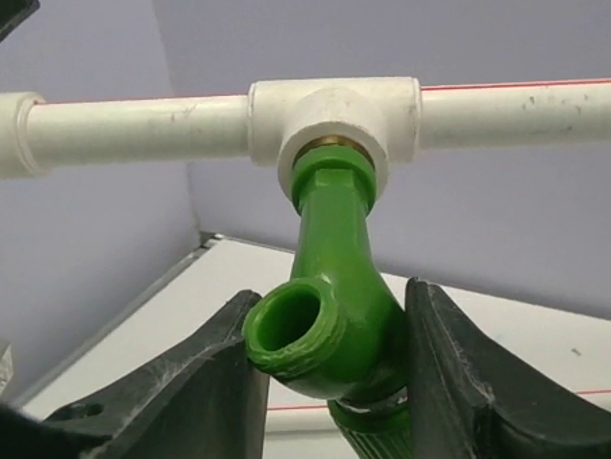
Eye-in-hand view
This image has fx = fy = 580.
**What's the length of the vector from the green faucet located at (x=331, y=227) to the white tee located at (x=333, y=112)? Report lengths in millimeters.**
The distance is about 56 mm.

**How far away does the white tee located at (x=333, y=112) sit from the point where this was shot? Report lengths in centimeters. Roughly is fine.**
19 cm from the camera.

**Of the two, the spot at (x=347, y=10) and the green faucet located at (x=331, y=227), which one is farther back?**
The spot at (x=347, y=10) lies farther out.

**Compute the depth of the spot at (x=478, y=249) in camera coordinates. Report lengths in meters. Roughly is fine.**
The spot at (x=478, y=249) sits about 0.72 m away.

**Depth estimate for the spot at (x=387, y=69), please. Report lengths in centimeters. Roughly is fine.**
I'd estimate 66 cm.

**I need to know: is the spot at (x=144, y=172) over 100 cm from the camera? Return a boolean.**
false

